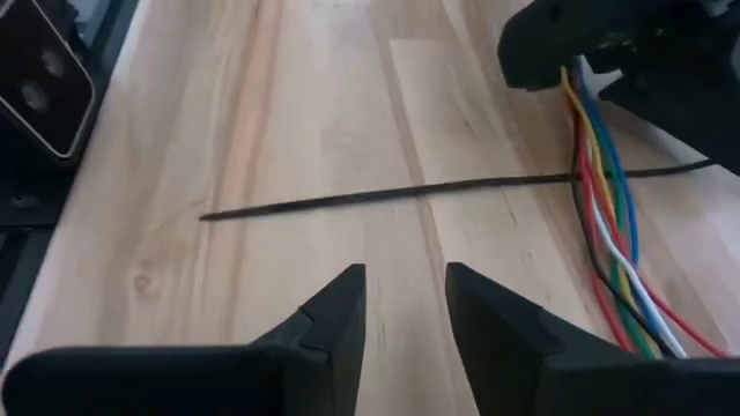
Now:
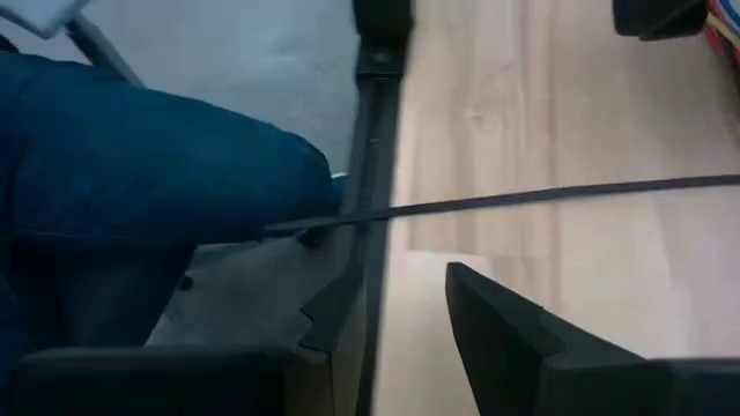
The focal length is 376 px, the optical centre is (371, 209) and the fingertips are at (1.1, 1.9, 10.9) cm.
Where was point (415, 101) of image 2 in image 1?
[64, 252]
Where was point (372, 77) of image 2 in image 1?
[11, 229]
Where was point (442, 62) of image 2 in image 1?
[113, 201]
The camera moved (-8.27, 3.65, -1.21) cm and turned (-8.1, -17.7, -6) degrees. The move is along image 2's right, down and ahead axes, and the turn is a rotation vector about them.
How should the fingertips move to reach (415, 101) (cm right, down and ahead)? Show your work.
Match in image 1: (64, 252)
Lens distortion: small
With the camera's turn undone = (64, 252) rotated by (8.1, 17.7, 6) degrees = (223, 174)
Disparity in x = 223 − 415 = -192 px
Pixels from centre = 223 − 371 = -148 px
Depth = (focal length × move right − pixels from centre × move ahead) / disparity = (376 × (-8.27) − (-148) × (-1.21)) / (-192) = (-3109.52 − 179.08) / (-192) = -3288.6 / (-192) = 17.1 cm
Right of the camera = (x − centre x) × depth / focal length = (415 − 371) × 17.1 / 376 = 2.0 cm
Down from the camera = (y − centre y) × depth / focal length = (101 − 209) × 17.1 / 376 = -4.9 cm
From the fingertips = (right, down, depth) − fingertips = (2.0, -4.9, 17.1) − (1.1, 1.9, 10.9) = (0.9, -6.8, 6.2) cm
Between the fingers? no
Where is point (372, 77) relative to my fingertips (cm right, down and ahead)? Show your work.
Match in image 1: (11, 229)
Lens distortion: small
With the camera's turn undone = (11, 229) rotated by (8.1, 17.7, 6) degrees = (188, 151)
Disparity in x = 188 − 372 = -184 px
Pixels from centre = 188 − 371 = -183 px
Depth = (focal length × move right − pixels from centre × move ahead) / disparity = (376 × (-8.27) − (-183) × (-1.21)) / (-184) = (-3109.52 − 221.43) / (-184) = -3330.95 / (-184) = 18.1 cm
Right of the camera = (x − centre x) × depth / focal length = (372 − 371) × 18.1 / 376 = 0.0 cm
Down from the camera = (y − centre y) × depth / focal length = (77 − 209) × 18.1 / 376 = -6.4 cm
From the fingertips = (right, down, depth) − fingertips = (0.0, -6.4, 18.1) − (1.1, 1.9, 10.9) = (-1.1, -8.3, 7.2) cm
Between the fingers? no
